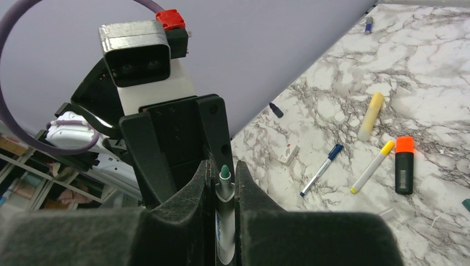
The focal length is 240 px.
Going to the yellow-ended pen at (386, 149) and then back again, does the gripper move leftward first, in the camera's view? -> No
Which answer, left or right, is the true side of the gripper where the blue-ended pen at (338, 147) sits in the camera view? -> Right
